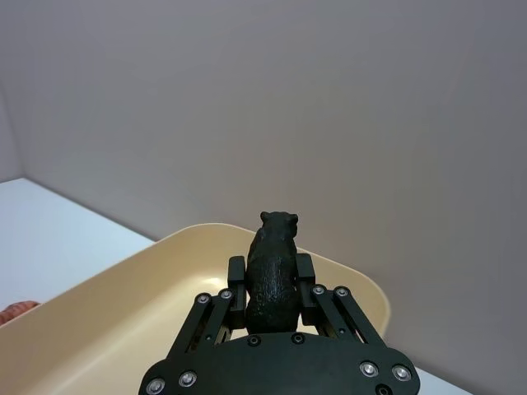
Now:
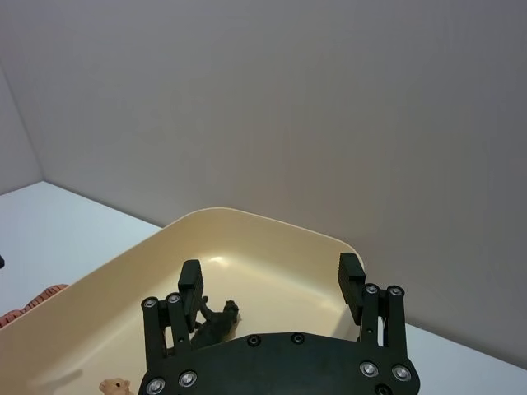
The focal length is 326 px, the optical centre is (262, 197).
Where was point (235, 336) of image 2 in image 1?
hidden
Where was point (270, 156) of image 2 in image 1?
[285, 171]
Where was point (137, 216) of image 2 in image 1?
[126, 226]
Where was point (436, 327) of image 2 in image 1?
[459, 377]
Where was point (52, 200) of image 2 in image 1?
[34, 201]
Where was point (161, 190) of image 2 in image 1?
[157, 199]
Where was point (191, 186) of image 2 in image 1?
[191, 197]
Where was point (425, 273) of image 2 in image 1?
[452, 315]
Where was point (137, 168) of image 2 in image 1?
[132, 173]
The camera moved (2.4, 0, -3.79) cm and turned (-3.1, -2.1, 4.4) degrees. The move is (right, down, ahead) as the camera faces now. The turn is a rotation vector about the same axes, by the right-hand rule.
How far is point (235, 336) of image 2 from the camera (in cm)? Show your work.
Same point in image 1: hidden, so can't triangulate
Estimated depth ≈ 35.7 cm
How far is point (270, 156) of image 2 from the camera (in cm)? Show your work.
Same point in image 1: (285, 171)
Lens distortion: small
Corrected for the turn = (285, 171) rotated by (3.1, 2.1, -4.4) degrees = (294, 151)
Shift in x = 294 − 270 = 24 px
Pixels from centre = 294 − 262 = 32 px
Depth = (focal length × move right − pixels from centre × move ahead) ÷ shift = (326 × 2.4 − 32 × (-3.79)) ÷ 24 = (782.4 − (-121.28)) ÷ 24 = 903.68 ÷ 24 = 37.7 cm
